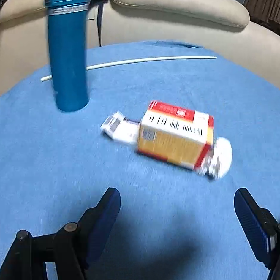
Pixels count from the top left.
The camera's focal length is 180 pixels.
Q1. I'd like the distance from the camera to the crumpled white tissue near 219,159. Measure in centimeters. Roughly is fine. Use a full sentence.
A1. The distance between the lens and the crumpled white tissue near 219,159 is 21 cm.

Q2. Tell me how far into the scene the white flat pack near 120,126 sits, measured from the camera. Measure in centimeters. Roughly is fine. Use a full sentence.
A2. Relative to the camera, the white flat pack near 120,126 sits at a depth of 25 cm.

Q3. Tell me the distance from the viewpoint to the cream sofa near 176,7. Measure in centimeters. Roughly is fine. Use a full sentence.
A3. The z-distance from the camera to the cream sofa near 176,7 is 48 cm.

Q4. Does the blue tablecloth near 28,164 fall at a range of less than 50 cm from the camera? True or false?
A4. True.

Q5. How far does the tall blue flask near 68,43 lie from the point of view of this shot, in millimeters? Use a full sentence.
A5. From the viewpoint of this photo, the tall blue flask near 68,43 is 221 mm away.

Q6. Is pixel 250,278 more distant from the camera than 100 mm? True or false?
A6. True.

